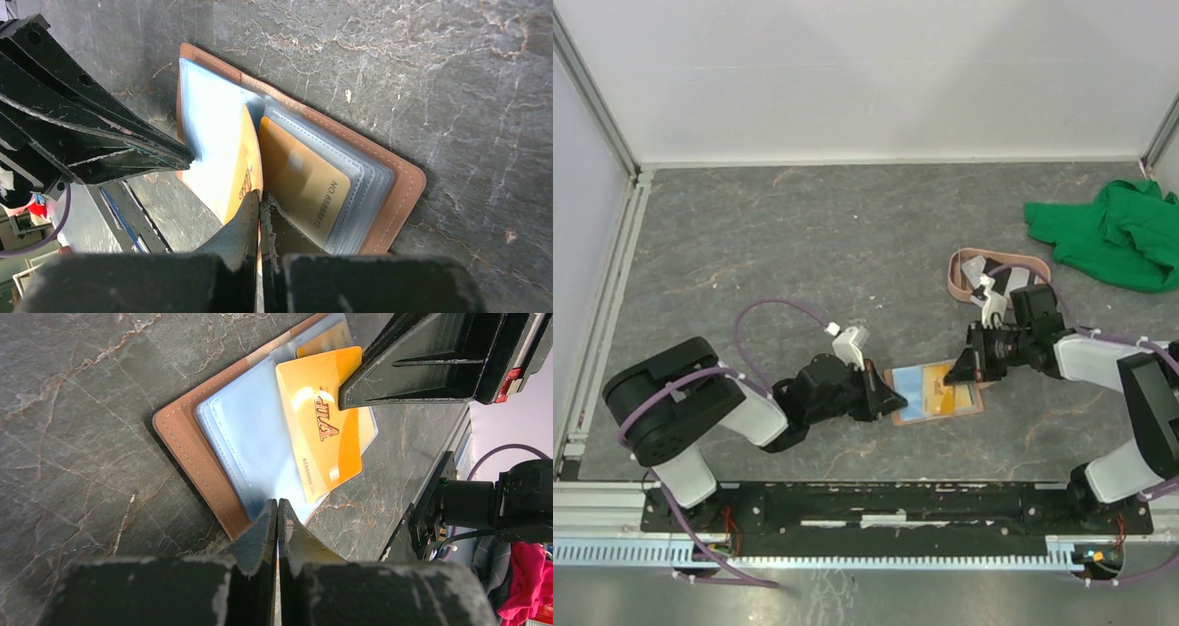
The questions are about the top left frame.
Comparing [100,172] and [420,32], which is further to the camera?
[100,172]

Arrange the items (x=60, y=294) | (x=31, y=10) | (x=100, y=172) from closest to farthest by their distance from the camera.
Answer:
(x=60, y=294) → (x=100, y=172) → (x=31, y=10)

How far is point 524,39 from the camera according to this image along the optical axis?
0.287ft

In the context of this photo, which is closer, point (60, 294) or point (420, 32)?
point (60, 294)

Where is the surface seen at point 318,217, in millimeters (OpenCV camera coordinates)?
(18, 26, 134)

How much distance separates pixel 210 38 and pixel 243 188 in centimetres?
8.9

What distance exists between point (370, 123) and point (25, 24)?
0.627 ft

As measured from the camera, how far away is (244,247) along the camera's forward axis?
8.0cm

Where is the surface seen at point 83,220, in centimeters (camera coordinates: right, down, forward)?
(-34.6, 11.5, 53.4)

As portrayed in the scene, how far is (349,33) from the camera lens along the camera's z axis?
0.121 m

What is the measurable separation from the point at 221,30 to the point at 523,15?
132mm

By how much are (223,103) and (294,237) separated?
0.102m

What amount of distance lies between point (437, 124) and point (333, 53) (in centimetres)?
4.9

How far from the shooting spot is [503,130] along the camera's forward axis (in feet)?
0.312

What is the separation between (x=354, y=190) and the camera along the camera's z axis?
4.69 inches

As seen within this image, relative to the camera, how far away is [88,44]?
32.0 cm

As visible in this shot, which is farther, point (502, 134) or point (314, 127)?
point (314, 127)

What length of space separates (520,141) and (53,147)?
231 millimetres

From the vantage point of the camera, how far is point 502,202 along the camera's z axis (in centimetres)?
9.9

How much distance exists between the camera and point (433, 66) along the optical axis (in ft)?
0.341

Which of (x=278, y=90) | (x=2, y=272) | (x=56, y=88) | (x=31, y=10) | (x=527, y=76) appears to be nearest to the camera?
(x=527, y=76)

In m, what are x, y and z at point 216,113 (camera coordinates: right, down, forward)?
(-0.034, -0.024, 0.177)

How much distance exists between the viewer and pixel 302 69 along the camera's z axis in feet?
0.459
